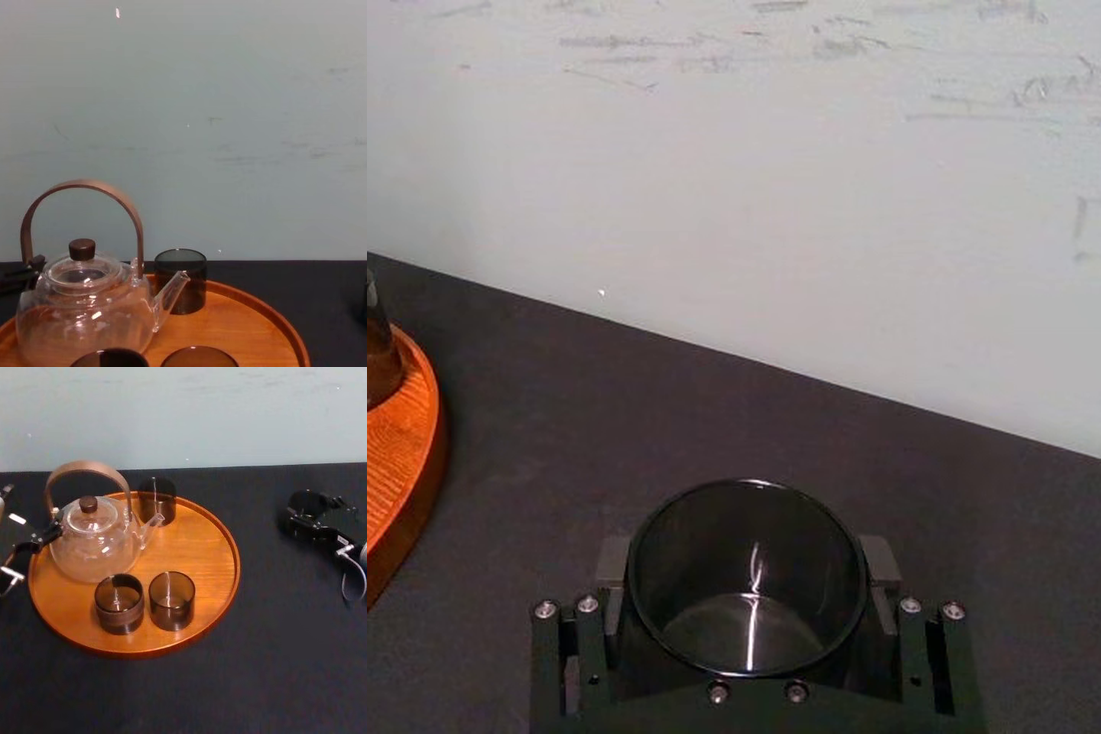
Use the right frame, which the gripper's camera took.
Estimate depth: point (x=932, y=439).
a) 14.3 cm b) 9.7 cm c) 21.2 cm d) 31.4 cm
d

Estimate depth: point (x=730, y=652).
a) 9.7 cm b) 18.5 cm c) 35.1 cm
b

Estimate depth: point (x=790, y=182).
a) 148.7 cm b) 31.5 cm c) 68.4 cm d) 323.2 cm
b

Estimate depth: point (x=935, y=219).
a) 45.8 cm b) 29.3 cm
b

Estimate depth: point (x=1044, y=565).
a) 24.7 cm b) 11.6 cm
a

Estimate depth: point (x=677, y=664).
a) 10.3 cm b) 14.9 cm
b

